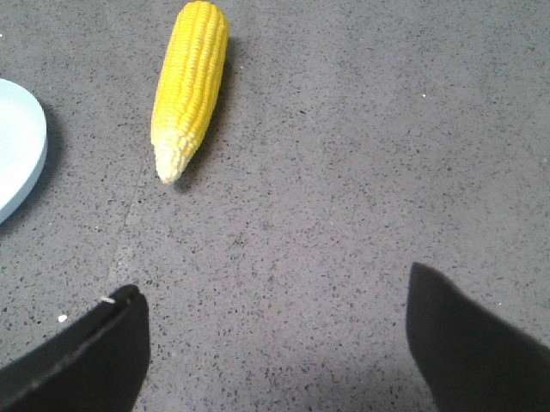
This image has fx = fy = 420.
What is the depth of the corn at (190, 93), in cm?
31.5
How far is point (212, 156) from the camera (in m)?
0.338
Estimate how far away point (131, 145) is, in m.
0.348
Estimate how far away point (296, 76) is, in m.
0.387
